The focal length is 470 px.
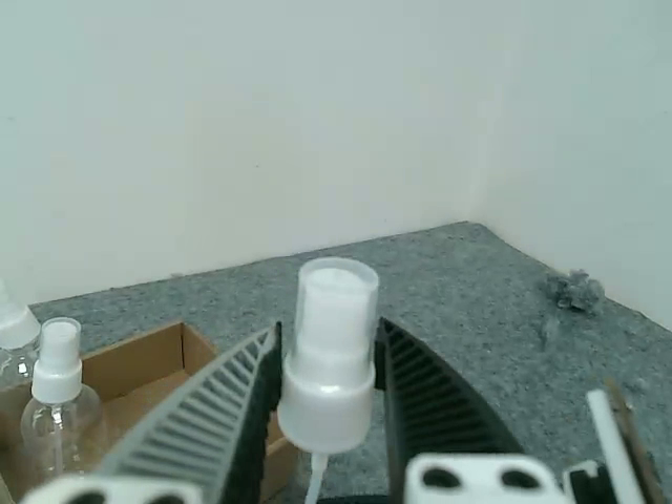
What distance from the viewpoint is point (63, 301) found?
0.563 m

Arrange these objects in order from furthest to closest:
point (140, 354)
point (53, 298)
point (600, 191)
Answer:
point (600, 191) → point (53, 298) → point (140, 354)

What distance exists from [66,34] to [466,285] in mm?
565

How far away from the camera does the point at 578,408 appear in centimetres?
51.1

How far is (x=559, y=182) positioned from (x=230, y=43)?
0.540 meters

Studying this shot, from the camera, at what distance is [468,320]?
24.27 inches

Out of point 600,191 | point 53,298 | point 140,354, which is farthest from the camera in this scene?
point 600,191

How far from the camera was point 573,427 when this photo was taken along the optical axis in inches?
19.38

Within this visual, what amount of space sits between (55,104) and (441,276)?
52.2 centimetres

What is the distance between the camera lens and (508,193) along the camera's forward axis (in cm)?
83.6

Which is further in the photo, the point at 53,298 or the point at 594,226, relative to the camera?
the point at 594,226

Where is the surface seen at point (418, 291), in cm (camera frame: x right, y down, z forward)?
(11.7, 4.8, 66.0)

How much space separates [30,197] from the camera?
498mm

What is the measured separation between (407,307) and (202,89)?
36.6cm

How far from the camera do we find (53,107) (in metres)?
0.473

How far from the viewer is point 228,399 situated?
0.316 ft

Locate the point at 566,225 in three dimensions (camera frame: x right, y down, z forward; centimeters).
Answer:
(37.5, -5.1, 76.8)

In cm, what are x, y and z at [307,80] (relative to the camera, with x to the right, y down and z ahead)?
(-3.5, -22.3, 59.8)

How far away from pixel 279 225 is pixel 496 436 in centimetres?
60.9

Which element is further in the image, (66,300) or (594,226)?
(594,226)

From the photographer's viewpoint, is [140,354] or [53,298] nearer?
[140,354]

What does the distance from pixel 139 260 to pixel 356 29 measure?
399 millimetres

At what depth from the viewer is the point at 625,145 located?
0.674 metres
